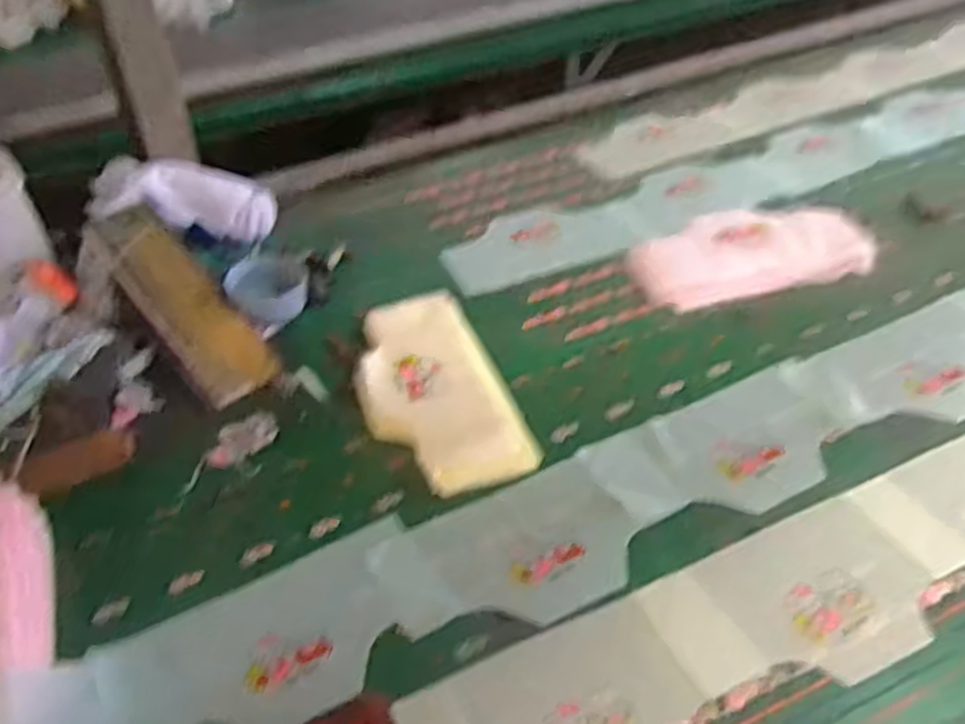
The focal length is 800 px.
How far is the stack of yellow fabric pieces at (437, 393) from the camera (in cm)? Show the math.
Opposite edges: (382, 305), (481, 489)
Real size ≈ 25.8 cm
Apparent size = √((481 − 382)² + (489 − 305)²) = 209 px
Depth = focal length × real size ÷ apparent size = 800 × 25.8 ÷ 209 = 98.8 cm
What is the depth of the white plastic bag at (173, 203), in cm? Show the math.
Opposite edges: (92, 181), (278, 212)
Real size ≈ 29.4 cm
Apparent size = √((278 − 92)² + (212 − 181)²) = 189 px
Depth = focal length × real size ÷ apparent size = 800 × 29.4 ÷ 189 = 124.4 cm
